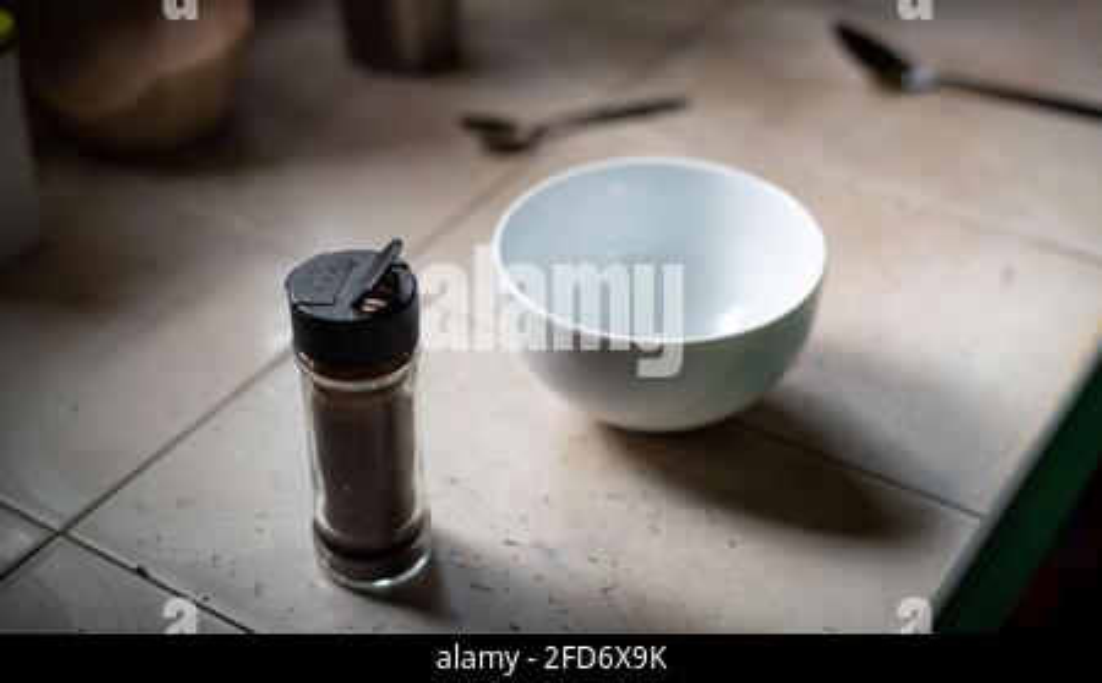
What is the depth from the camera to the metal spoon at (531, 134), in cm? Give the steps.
Edges: (460, 125), (686, 107)
Real span across the line of sight ≈ 18.8 cm
Apparent span = √((686 - 460)² + (125 - 107)²) = 227 px
Focal length ≈ 1390 px
Distance from the camera = focal length · real span / apparent span = 1390 · 18.8 / 227 = 115.1 cm
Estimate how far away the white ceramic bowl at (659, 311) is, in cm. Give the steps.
Edges: (495, 267), (826, 267)
Real span across the line of sight ≈ 20.8 cm
Apparent span = 826 - 495 = 331 px
Distance from the camera = focal length · real span / apparent span = 1390 · 20.8 / 331 = 87.3 cm
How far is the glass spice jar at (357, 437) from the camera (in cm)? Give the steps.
Edges: (348, 248), (387, 589)
Real span across the line of sight ≈ 17.2 cm
Apparent span = √((387 - 348)² + (589 - 248)²) = 343 px
Distance from the camera = focal length · real span / apparent span = 1390 · 17.2 / 343 = 69.7 cm
